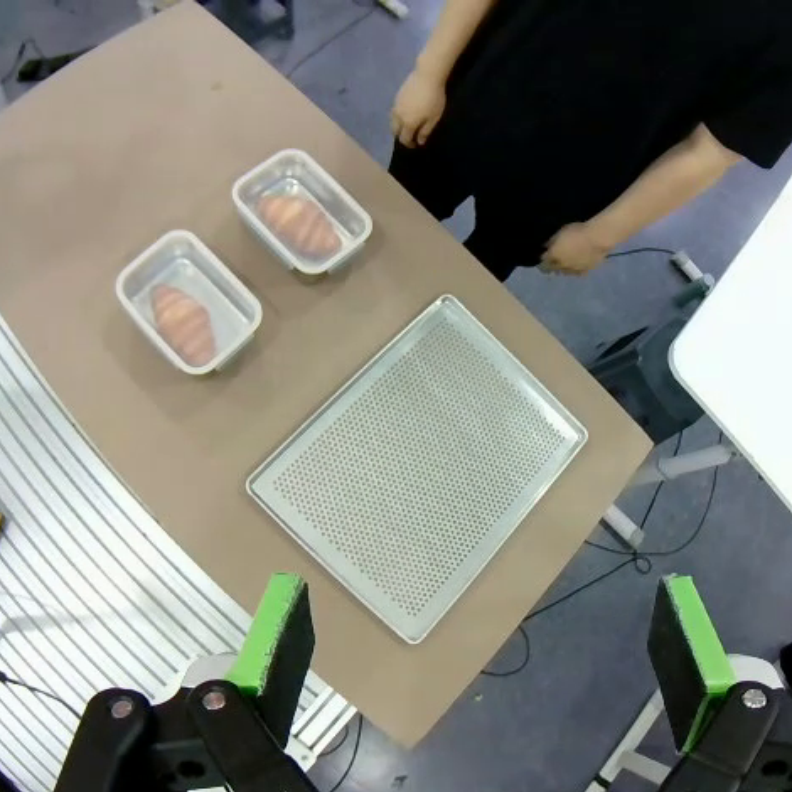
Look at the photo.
Width of the perforated metal tray please. [cm] Roughly is fine.
40 centimeters

Give the depth of the perforated metal tray relative to the camera. [cm] Roughly is fine.
83 centimeters

